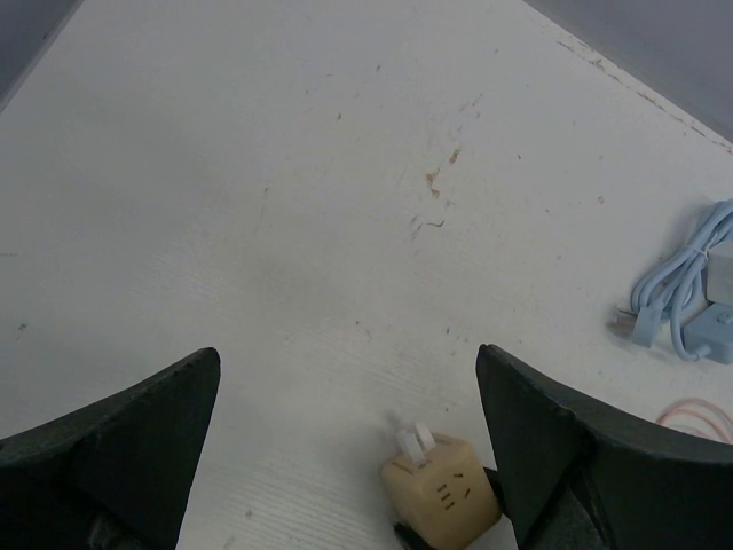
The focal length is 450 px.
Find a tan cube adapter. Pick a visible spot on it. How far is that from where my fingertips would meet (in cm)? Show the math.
Where the fingertips would meet: at (349, 352), depth ~ 14.8 cm
Tan cube adapter: at (439, 487), depth ~ 28.7 cm
Forward = object depth - fingertip depth = 28.7 - 14.8 = 13.9 cm
Right of the fingertips ~ 5.0 cm
Down from the fingertips ~ 11.0 cm
Distance = sqrt(forward**2 + right**2 + down**2) = sqrt(13.9**2 + 5.0**2 + 11.0**2) = 18.4 cm
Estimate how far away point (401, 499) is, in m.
0.30
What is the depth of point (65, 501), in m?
0.07
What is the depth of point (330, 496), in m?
0.32
